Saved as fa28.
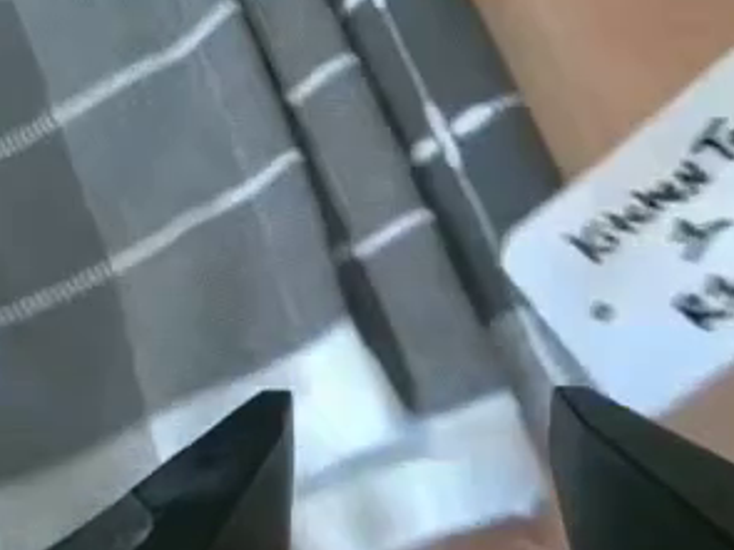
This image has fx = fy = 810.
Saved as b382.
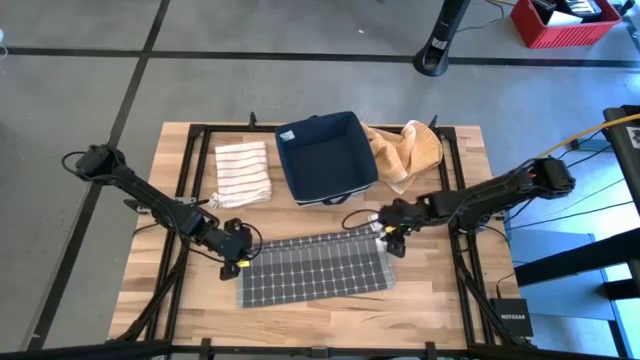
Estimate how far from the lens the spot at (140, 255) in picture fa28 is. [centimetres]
15.2 centimeters
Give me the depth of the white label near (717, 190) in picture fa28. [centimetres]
13.5 centimeters
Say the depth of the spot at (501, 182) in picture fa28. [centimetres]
14.1 centimeters
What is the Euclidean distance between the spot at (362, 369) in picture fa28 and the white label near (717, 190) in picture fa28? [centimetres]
6.7 centimeters
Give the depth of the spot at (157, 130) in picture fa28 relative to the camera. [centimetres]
15.4 centimeters
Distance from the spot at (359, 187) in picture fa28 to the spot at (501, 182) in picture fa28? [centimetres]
2.5 centimeters
